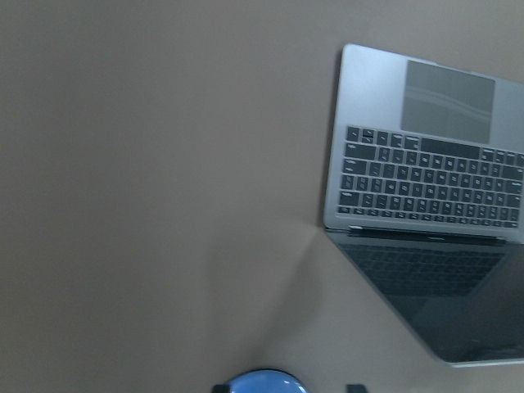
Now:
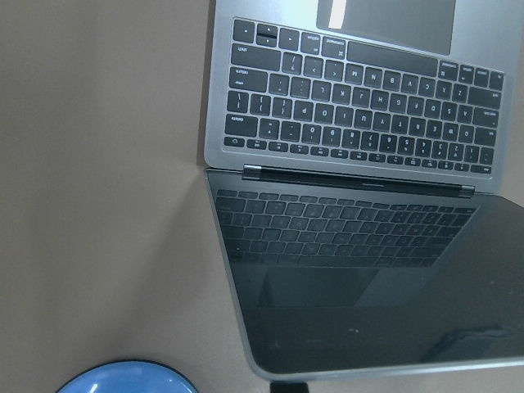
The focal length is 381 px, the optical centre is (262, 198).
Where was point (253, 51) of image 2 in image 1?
[358, 147]
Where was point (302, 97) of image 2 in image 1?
[390, 178]
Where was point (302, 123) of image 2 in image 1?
[389, 195]
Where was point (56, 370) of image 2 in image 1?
[219, 375]
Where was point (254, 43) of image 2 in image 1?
[359, 142]
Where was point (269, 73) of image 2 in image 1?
[368, 162]
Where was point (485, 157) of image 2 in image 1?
[513, 216]
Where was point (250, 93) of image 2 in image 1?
[355, 176]
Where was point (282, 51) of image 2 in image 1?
[377, 147]
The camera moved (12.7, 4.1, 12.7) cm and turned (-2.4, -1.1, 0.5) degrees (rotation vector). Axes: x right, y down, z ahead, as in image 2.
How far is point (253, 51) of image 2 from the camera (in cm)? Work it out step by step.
Match in image 1: (358, 147)
Lens distortion: small
Without the rotation = (358, 147) rotated by (2.4, 1.1, -0.5) degrees = (366, 129)
Disparity in x = 366 − 253 = 113 px
Pixels from centre = 366 − 262 = 104 px
Depth = (focal length × move right − pixels from centre × move ahead) / disparity = (381 × 12.7 − 104 × 12.7) / 113 = (4838.7 − 1320.8) / 113 = 3517.9 / 113 = 31.1 cm
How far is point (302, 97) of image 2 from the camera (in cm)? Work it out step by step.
Match in image 1: (390, 178)
Lens distortion: small
Without the rotation = (390, 178) rotated by (2.4, 1.1, -0.5) degrees = (398, 161)
Disparity in x = 398 − 302 = 96 px
Pixels from centre = 398 − 262 = 136 px
Depth = (focal length × move right − pixels from centre × move ahead) / disparity = (381 × 12.7 − 136 × 12.7) / 96 = (4838.7 − 1727.2) / 96 = 3111.5 / 96 = 32.4 cm
